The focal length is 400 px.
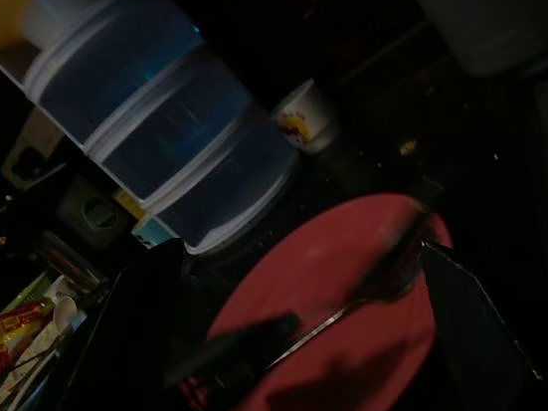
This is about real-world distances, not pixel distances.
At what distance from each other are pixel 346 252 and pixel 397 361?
0.427 ft

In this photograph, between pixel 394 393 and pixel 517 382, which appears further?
pixel 394 393

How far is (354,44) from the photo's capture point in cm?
58.0

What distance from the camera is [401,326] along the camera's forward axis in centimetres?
22.0

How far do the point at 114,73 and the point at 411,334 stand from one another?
474 mm

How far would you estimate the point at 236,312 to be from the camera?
36.5cm

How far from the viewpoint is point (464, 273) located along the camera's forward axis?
0.281 ft

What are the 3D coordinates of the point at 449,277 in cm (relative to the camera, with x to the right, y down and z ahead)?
(4.0, 1.6, 9.3)

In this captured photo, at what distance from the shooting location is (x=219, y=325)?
359 millimetres

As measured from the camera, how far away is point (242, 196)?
0.590 meters

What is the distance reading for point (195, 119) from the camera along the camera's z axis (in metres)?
0.545

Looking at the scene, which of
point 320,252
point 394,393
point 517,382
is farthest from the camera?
point 320,252

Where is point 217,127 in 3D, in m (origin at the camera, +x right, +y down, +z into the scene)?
(-0.081, -0.112, 0.566)

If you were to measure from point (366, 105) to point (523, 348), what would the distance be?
1.861ft

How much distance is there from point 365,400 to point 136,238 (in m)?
0.680

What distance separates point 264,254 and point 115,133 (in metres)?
0.258

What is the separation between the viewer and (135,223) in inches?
31.92

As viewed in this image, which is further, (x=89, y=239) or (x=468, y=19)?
(x=89, y=239)

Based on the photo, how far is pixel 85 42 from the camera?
479 mm

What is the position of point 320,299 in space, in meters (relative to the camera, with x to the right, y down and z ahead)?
(0.035, 0.069, 0.302)

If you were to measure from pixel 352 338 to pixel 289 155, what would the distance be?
1.283ft

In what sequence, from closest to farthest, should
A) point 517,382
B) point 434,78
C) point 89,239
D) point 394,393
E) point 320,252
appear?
point 517,382 < point 394,393 < point 320,252 < point 434,78 < point 89,239

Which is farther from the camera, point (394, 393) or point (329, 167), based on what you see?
point (329, 167)
